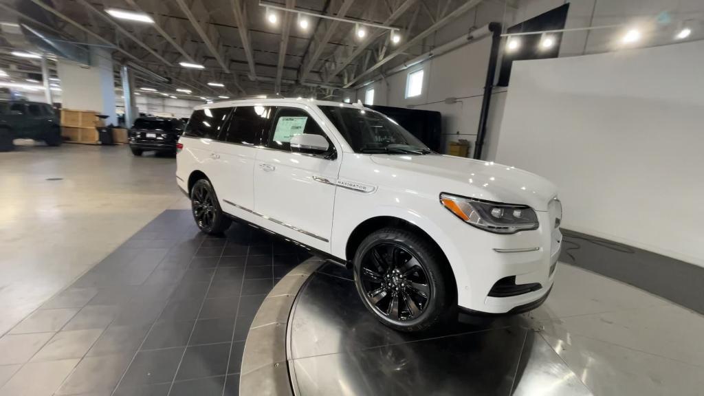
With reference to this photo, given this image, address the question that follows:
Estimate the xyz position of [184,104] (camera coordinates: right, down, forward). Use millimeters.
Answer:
(-22666, -12613, 38656)

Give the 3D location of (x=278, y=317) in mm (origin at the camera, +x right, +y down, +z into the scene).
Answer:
(-599, 966, 2312)

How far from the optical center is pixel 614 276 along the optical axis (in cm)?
347

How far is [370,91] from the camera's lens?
1650cm

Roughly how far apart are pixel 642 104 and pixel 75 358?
719cm

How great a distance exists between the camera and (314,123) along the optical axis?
2.64 metres

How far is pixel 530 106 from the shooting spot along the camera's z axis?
5.64 meters

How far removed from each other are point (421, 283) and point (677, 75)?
5156mm

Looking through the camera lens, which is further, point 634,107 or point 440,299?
point 634,107

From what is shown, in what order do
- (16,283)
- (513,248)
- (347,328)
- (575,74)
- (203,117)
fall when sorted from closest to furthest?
(513,248), (347,328), (16,283), (203,117), (575,74)

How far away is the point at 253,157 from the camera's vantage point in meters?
3.06

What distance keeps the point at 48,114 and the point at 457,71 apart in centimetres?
1608

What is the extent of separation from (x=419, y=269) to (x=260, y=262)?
2021 mm

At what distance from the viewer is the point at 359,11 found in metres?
8.33

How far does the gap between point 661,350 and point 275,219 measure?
338 centimetres

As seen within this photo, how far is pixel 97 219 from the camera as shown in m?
4.35

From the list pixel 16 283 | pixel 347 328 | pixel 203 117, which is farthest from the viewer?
pixel 203 117

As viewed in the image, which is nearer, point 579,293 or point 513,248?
point 513,248

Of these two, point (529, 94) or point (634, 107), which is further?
point (529, 94)

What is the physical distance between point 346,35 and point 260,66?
816 centimetres

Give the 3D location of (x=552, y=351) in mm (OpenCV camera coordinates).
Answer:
(1475, 1131, 2102)

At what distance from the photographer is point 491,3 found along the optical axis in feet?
23.7

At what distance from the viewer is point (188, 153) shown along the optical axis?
13.0ft
